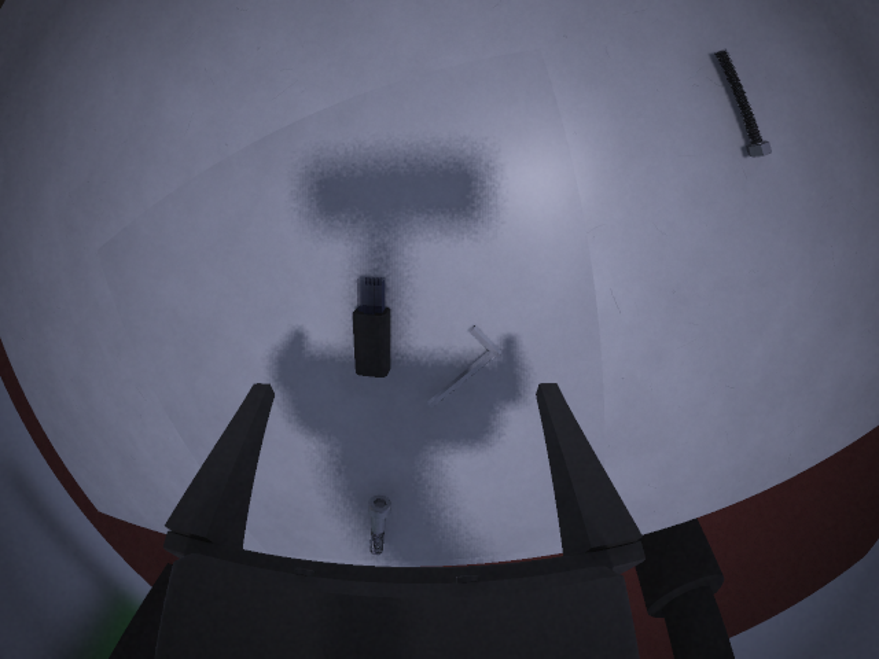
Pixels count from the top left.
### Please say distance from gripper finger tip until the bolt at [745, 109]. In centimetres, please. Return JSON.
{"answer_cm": 20.2}

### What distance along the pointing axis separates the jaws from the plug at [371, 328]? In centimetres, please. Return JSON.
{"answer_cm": 4.4}

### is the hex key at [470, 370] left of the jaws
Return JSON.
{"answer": false}

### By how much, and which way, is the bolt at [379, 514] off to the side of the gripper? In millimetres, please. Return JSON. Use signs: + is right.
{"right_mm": -25}

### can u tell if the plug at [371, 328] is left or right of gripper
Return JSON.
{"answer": "left"}

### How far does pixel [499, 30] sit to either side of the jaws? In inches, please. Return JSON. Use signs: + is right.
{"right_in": 1.6}

